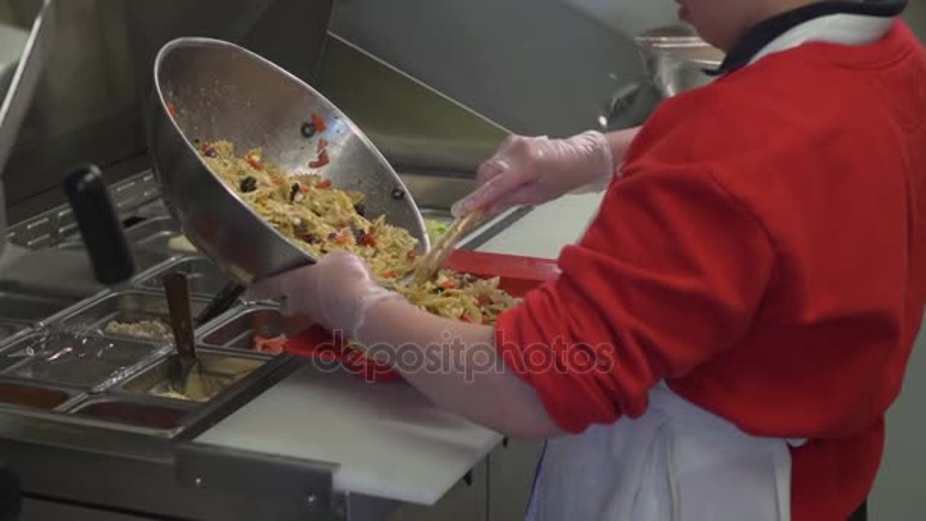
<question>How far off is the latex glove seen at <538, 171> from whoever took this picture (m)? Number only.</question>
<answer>1.959</answer>
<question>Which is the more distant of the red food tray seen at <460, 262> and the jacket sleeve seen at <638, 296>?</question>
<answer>red food tray</answer>
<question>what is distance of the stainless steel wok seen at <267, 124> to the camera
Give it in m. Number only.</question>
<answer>1.979</answer>
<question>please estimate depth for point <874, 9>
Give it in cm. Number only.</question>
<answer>151.3</answer>
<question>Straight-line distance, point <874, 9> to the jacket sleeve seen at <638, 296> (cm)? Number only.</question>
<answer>33.1</answer>
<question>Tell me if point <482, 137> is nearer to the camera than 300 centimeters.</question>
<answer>Yes.</answer>
